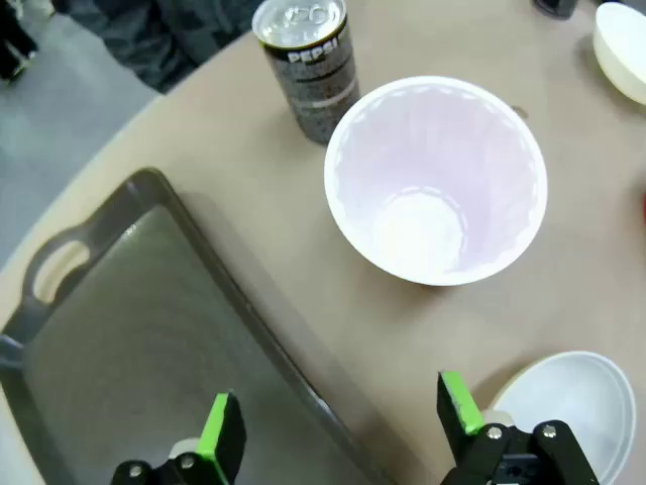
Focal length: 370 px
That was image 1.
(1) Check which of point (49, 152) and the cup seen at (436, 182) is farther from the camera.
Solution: point (49, 152)
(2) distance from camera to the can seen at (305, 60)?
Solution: 173 mm
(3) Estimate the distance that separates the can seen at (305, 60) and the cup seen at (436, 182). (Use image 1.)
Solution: 113 mm
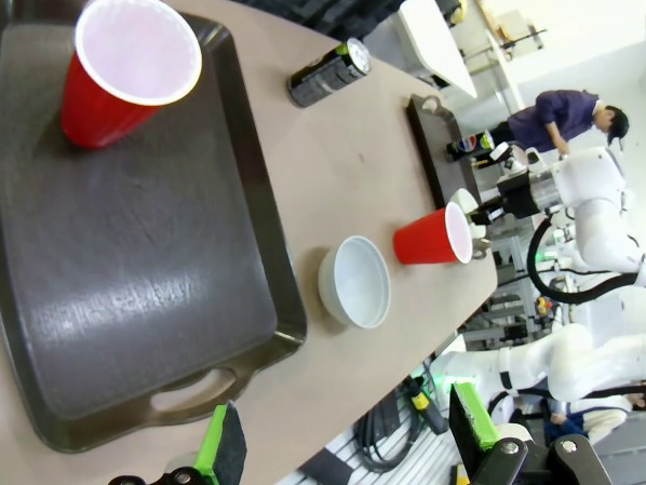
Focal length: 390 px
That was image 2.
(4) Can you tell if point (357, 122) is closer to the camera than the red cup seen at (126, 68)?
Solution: no
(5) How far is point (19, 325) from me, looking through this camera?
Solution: 212 mm
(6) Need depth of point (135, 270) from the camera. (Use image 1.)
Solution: 270 mm
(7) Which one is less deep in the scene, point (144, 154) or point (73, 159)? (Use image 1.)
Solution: point (144, 154)
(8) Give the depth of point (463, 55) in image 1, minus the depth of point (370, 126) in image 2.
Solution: -401 mm
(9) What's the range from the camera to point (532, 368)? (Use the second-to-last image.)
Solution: 179 mm
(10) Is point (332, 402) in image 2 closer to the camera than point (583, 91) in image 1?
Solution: no
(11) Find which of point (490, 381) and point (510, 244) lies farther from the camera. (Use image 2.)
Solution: point (510, 244)
